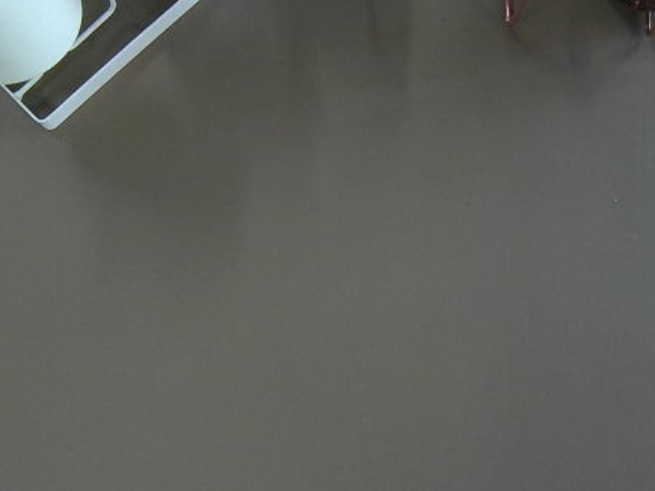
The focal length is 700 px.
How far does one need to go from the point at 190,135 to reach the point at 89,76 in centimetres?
7.3

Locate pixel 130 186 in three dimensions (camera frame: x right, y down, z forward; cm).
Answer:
(-12.0, -3.6, 43.0)

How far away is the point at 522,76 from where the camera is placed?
442 millimetres

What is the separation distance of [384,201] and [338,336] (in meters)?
0.086

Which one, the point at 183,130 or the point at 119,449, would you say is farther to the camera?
the point at 183,130

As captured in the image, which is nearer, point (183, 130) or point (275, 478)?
point (275, 478)

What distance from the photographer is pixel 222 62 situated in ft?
1.459

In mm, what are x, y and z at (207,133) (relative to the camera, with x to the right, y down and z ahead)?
(-74, -69, 436)

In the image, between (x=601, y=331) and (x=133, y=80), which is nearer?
(x=601, y=331)

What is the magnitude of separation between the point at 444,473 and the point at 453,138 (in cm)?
20.0

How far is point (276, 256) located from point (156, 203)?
0.081 meters

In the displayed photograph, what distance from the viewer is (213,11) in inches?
17.76

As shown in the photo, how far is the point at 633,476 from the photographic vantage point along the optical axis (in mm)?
398

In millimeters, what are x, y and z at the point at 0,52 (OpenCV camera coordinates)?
(-156, -92, 338)

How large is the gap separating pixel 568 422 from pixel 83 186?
0.321m

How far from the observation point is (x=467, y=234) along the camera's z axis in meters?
0.424

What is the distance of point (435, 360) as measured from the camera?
410 mm

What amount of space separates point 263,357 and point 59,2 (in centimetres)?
21.6

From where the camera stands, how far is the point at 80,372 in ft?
1.346

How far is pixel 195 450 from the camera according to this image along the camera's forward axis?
40.2 centimetres

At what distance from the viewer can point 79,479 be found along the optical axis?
1.310 ft
